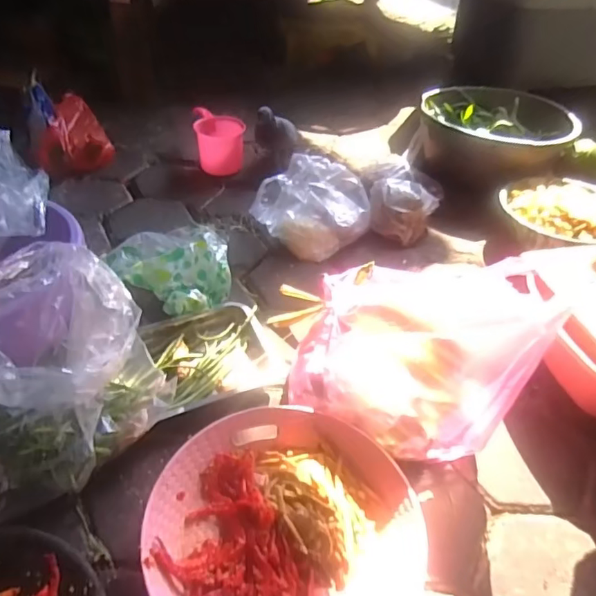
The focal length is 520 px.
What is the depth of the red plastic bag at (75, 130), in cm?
134.0
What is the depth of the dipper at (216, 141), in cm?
136.9
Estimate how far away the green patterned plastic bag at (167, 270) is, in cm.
101.3
